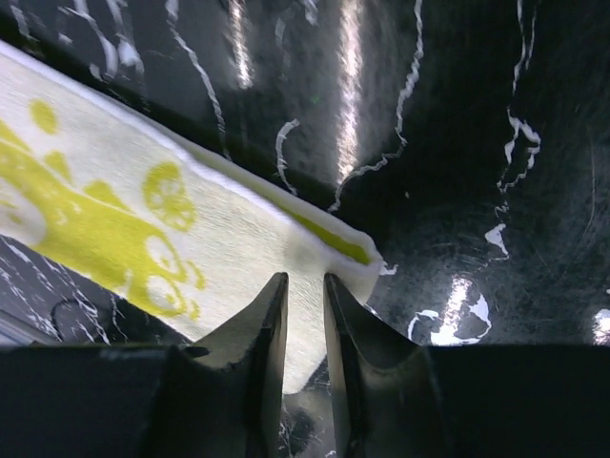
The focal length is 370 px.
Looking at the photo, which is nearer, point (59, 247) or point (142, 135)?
point (142, 135)

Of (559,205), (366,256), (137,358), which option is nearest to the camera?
(137,358)

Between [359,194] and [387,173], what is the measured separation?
14mm

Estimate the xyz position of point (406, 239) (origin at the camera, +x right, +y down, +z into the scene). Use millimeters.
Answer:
(35, 2, 135)

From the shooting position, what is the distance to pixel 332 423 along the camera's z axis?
81mm

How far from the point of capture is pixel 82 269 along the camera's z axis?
22.8 centimetres

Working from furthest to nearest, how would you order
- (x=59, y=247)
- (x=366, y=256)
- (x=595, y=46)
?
(x=59, y=247) > (x=366, y=256) > (x=595, y=46)

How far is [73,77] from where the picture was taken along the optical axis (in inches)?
6.34

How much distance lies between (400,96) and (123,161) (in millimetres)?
115

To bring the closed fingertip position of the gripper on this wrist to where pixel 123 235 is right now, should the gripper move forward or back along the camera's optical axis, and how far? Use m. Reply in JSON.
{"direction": "forward", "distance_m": 0.041}

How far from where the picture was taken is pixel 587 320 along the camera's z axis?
12.1 centimetres

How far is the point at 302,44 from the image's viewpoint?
0.109 meters

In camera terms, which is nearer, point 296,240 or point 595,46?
point 595,46

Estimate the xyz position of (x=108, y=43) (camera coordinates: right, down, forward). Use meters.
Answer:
(-0.077, -0.073, 0.141)

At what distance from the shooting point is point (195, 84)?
13.4cm

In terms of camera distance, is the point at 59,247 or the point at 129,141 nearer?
the point at 129,141

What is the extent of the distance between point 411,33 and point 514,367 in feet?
0.291

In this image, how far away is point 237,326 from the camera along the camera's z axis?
9.1cm

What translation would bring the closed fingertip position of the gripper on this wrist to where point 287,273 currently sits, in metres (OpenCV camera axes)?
(-0.007, -0.003, 0.004)

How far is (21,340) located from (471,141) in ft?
2.354

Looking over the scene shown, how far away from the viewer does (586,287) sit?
0.376 ft

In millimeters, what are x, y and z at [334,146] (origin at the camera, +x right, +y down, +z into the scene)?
(8, -29, 125)

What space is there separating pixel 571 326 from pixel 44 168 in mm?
239

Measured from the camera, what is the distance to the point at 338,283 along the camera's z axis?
0.425 ft

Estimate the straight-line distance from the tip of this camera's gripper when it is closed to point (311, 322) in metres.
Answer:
0.026

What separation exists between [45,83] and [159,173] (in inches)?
2.40

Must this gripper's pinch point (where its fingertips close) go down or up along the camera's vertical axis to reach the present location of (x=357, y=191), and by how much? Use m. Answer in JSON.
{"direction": "up", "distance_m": 0.034}
